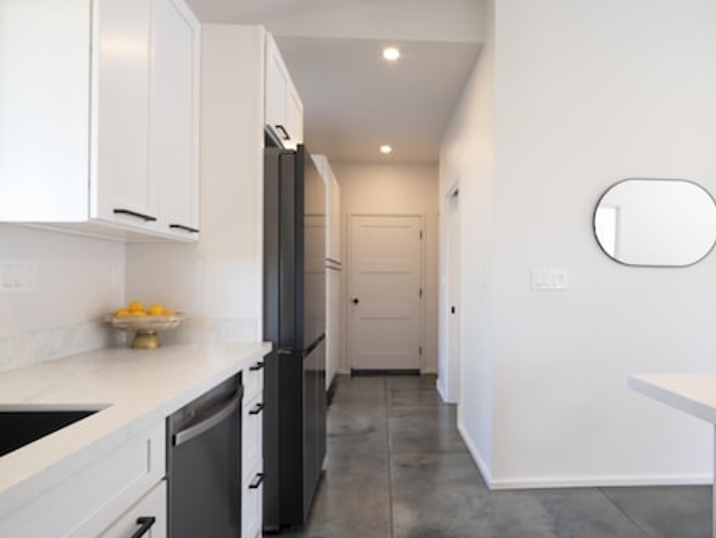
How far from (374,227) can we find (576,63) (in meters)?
3.40

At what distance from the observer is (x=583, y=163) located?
2.51 m

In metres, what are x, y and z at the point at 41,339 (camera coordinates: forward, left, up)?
(1.69, 1.02, -0.23)

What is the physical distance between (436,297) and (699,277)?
131 inches

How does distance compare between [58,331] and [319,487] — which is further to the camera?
[319,487]

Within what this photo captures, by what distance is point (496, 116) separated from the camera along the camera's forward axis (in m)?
2.53

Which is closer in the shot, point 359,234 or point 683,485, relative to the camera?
point 683,485

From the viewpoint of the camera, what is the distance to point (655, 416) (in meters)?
2.47

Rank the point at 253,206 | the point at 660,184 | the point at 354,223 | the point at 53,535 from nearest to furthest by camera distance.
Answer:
the point at 53,535
the point at 253,206
the point at 660,184
the point at 354,223

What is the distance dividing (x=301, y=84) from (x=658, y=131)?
2459mm

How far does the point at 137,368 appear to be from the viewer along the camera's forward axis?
157 centimetres

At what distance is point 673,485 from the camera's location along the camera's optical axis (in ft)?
7.99

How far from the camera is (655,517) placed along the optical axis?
2112 mm

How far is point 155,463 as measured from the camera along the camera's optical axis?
1155 millimetres

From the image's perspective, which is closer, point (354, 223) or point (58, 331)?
point (58, 331)

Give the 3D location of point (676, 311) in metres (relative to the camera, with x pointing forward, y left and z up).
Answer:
(2.48, -1.79, -0.24)

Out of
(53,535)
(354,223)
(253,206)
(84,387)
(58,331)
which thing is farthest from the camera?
(354,223)

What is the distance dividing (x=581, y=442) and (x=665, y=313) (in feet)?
2.81

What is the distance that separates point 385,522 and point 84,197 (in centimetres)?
180

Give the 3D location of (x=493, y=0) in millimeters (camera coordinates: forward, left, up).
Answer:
(2595, -760, 1485)

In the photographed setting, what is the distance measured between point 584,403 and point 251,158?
2114 millimetres

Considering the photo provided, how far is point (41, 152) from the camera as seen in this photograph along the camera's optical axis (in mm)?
1455

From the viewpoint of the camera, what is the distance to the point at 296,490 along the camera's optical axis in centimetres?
214
